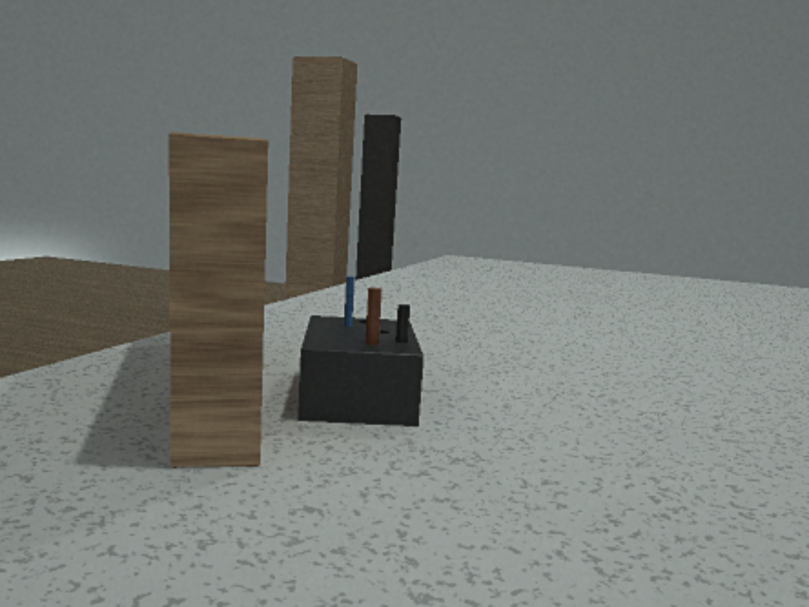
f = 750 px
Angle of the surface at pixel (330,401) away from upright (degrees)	0
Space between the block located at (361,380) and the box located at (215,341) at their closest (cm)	1.9
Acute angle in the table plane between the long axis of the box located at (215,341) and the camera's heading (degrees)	15
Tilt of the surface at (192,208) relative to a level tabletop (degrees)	90
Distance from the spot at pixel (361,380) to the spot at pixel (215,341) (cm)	8.1
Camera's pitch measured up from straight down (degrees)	81
